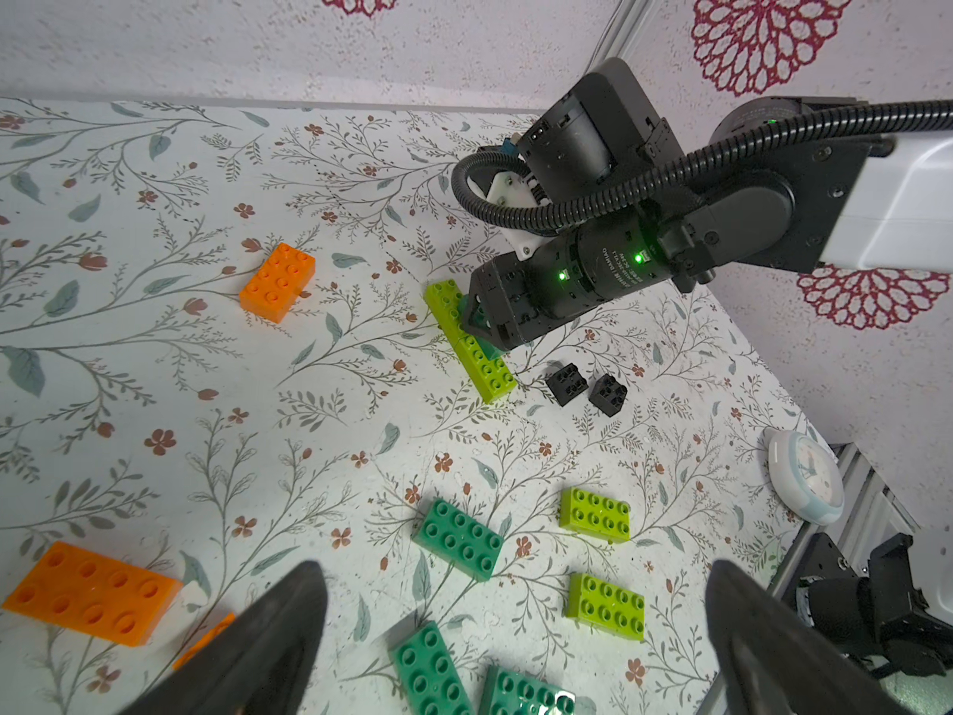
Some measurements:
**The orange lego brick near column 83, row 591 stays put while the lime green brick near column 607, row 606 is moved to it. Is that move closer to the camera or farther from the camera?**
closer

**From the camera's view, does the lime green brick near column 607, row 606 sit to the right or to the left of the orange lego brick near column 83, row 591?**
right

